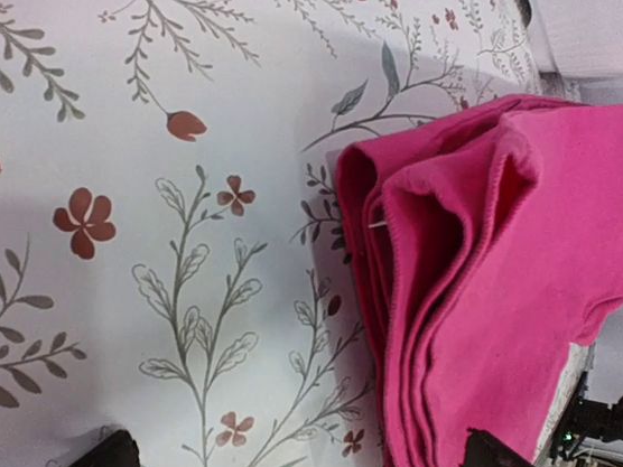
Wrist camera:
Q: Which way — left or right — should the gripper slide to avoid the magenta cloth at pixel (x=457, y=285)?
A: Left.
Q: so is the floral cloth at pixel (x=147, y=278) within 10 centimetres of the fingertips in a straight line or what?
A: Yes.
Q: Gripper should avoid the magenta cloth at pixel (x=457, y=285). Up or down in the image?
A: Down.
